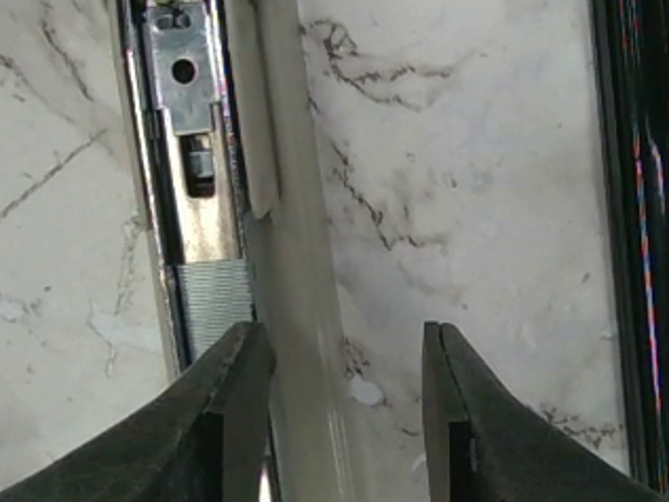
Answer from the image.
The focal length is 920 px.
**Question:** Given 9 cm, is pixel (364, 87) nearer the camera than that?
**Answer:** No

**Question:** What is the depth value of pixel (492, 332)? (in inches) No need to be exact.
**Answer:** Around 7 in

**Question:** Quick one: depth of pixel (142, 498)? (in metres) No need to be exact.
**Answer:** Around 0.08 m

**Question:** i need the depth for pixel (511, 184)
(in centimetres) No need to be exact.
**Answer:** Around 17 cm

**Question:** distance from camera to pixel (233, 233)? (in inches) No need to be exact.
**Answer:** Around 6 in

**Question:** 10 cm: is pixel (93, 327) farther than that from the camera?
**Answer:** Yes

